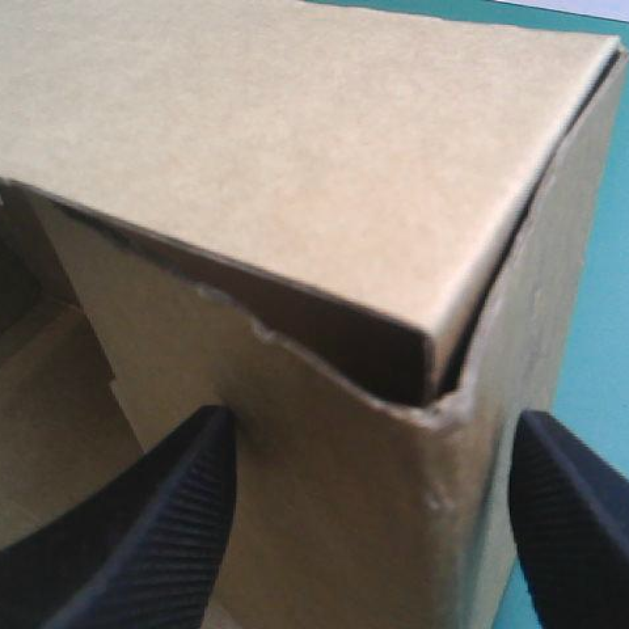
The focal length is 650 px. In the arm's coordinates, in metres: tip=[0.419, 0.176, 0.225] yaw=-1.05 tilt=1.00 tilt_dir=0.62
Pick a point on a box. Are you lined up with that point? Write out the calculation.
Box: at (311, 212)
Going straight down, the gripper lands at: (373, 454)
Offset right in the image ≈ -0.003 m
Offset up in the image ≈ 0.018 m
Image right, in the arm's axes = (cos(yaw), sin(yaw)) = (cos(-1.05), sin(-1.05)) = (0.498, -0.867)
Image up, in the arm's axes = (-sin(yaw), cos(yaw)) = (0.867, 0.498)
Move = offset right × image right + offset up × image up = -0.003 × (0.498, -0.867) + 0.018 × (0.867, 0.498) = (0.014, 0.012) m
Target = tip + move = (0.419, 0.176) + (0.014, 0.012) = (0.433, 0.188) m
Length of the move = √(0.014² + 0.012²) = 0.018 m
Lined up (within 0.02 m)? 0.018 < 0.02, so yes
